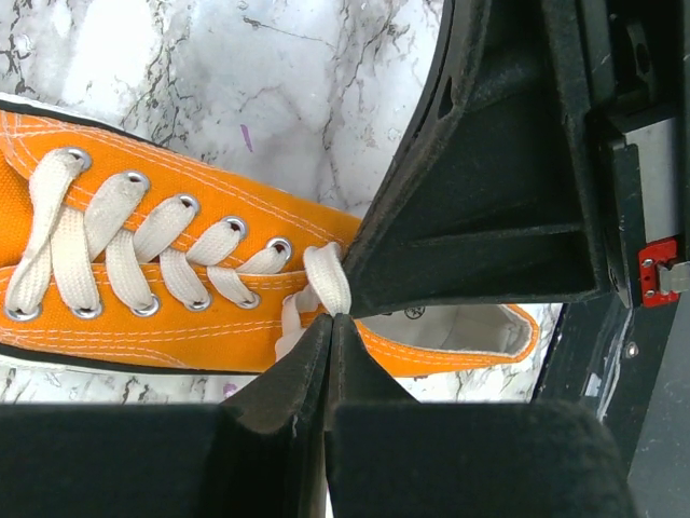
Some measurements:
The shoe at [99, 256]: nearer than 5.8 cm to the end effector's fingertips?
no
